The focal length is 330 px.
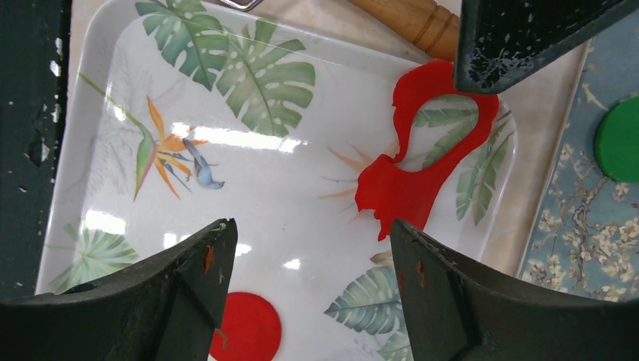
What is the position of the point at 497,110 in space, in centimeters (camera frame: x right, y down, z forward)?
(12.3, -5.0, 22.3)

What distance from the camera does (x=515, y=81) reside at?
8.6 centimetres

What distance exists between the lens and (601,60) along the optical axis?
0.232 m

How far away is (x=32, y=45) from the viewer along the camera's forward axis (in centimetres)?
23.5

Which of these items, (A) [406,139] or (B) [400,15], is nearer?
(B) [400,15]

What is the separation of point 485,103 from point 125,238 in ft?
0.929

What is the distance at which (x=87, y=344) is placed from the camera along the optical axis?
54mm

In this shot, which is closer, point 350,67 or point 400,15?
point 400,15

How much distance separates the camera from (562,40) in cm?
7.4

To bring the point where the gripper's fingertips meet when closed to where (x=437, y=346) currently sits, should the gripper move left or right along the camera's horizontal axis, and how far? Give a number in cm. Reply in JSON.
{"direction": "right", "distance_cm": 3.7}

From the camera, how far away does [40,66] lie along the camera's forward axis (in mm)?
237

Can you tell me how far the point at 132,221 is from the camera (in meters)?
0.247

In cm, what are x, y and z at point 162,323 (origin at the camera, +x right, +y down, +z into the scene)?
(-3.9, 3.5, 8.0)

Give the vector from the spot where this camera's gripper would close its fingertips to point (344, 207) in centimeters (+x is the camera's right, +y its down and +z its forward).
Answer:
(2.3, -0.2, 9.6)

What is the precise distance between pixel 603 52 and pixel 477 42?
0.751 feet

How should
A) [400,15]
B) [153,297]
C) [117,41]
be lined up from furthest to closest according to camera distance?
1. [117,41]
2. [400,15]
3. [153,297]

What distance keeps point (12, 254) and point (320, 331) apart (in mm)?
251

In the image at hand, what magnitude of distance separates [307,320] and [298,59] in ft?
0.649

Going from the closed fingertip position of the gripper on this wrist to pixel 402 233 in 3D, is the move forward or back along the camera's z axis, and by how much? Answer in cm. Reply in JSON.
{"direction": "back", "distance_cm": 2.0}

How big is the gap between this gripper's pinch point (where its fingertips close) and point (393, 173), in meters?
0.100

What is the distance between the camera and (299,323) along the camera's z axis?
0.255m

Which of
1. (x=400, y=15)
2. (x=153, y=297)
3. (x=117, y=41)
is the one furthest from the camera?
(x=117, y=41)

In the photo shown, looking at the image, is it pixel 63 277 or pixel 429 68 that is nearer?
pixel 429 68

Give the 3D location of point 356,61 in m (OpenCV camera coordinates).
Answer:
(0.027, -0.087, 0.234)

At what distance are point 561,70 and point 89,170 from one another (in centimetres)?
35.8

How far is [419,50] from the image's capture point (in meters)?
0.233

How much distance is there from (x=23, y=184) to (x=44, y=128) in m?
0.047
